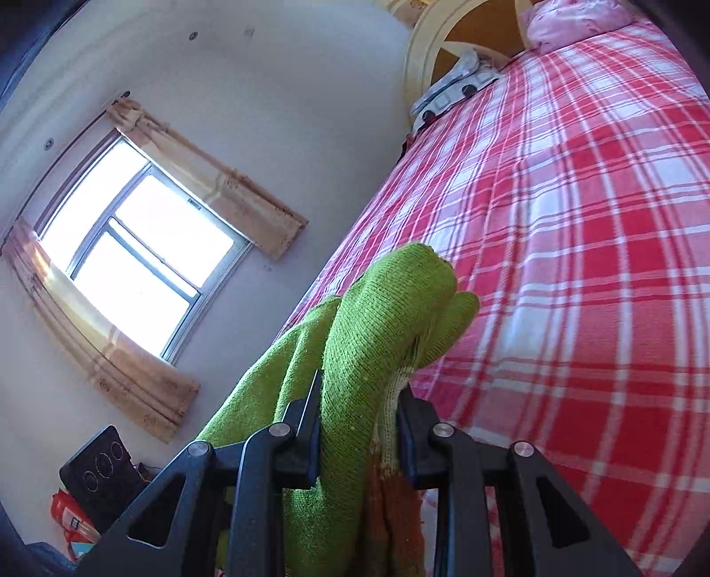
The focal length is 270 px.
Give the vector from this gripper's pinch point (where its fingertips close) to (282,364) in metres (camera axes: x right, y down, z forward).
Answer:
(-0.050, 0.001, 0.040)

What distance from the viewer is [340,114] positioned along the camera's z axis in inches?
68.81

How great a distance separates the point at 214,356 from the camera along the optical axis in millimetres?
1403

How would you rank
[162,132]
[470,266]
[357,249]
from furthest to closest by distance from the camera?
[162,132] > [357,249] > [470,266]

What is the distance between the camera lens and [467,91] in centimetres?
89.8

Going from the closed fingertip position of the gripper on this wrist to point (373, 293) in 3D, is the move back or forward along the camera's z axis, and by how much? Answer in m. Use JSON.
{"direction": "back", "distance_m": 0.020}

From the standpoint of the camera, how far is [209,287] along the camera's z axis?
4.761 ft

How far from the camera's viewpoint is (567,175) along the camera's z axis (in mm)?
207

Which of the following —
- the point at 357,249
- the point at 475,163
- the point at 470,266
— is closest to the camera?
the point at 470,266

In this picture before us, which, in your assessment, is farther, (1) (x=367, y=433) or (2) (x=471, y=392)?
(2) (x=471, y=392)

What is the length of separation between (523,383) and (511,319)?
0.060 m

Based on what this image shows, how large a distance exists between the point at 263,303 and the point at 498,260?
4.906 ft

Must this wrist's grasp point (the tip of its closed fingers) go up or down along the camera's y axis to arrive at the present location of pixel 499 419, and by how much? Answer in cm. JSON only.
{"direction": "down", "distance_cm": 3.8}

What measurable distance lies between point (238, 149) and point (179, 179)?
0.430 meters

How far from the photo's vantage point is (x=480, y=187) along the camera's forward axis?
13.80 inches

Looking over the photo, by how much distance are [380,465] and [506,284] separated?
20.1 cm

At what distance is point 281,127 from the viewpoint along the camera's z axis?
160.9cm

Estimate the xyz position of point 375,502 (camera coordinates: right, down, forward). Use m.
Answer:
(0.006, 0.071, 0.080)

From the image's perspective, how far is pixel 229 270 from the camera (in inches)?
58.81

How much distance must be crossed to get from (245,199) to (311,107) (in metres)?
1.087

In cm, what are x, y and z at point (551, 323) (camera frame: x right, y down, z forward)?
(13.7, 1.3, 15.8)

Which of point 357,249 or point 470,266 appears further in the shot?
point 357,249

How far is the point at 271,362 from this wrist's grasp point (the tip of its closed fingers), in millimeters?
71

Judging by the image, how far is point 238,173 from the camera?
55.13 inches

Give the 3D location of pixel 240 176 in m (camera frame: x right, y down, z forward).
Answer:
(-0.707, -0.779, 1.402)

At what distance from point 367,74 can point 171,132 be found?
135.2cm
